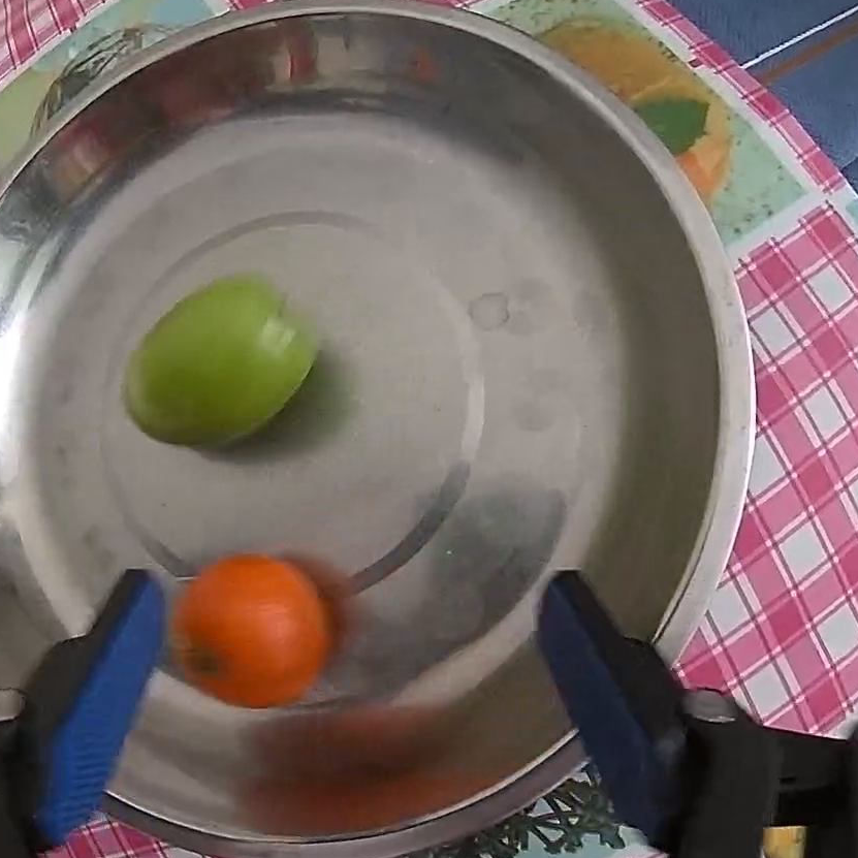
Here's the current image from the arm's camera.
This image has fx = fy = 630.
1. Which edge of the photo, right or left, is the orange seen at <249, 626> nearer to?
left
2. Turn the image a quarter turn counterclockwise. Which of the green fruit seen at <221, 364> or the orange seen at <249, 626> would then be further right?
the orange
